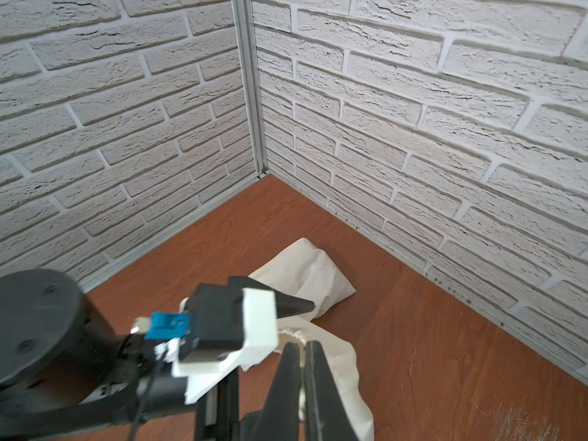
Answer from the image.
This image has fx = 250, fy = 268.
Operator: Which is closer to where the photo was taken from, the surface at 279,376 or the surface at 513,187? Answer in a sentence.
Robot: Pretty sure it's the surface at 279,376.
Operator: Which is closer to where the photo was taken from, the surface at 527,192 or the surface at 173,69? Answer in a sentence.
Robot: Pretty sure it's the surface at 527,192.
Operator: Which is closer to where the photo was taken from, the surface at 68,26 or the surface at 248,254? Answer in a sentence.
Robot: Pretty sure it's the surface at 68,26.
